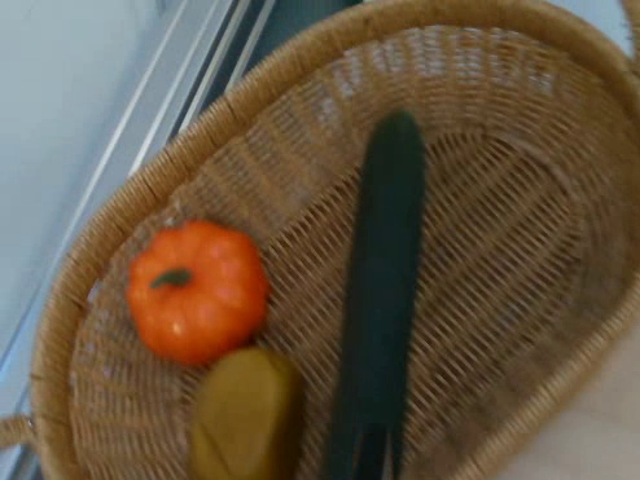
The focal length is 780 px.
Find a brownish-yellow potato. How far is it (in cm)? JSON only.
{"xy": [248, 432], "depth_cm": 38.7}
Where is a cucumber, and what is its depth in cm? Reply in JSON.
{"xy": [382, 311], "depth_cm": 39.5}
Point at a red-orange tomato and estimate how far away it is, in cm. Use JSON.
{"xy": [198, 290], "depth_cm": 43.0}
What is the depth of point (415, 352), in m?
0.438
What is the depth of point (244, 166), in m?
0.485
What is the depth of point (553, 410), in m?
0.338
